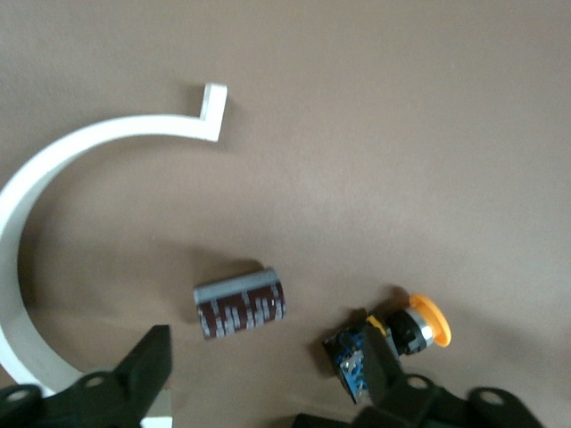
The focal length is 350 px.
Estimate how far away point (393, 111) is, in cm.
21.8
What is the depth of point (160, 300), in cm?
19.1
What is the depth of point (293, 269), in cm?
21.5
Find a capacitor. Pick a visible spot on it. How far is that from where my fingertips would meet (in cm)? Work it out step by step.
Where the fingertips would meet: at (266, 348), depth: about 16.4 cm
Capacitor: at (240, 302), depth: about 18.6 cm
Forward = object depth - fingertip depth = 18.6 - 16.4 = 2.2 cm
Right of the fingertips: about -1.5 cm
Down from the fingertips: about -1.7 cm
Total distance = sqrt(forward^2 + right^2 + down^2) = sqrt(2.2^2 + (-1.5)^2 + (-1.7)^2) = 3.2 cm
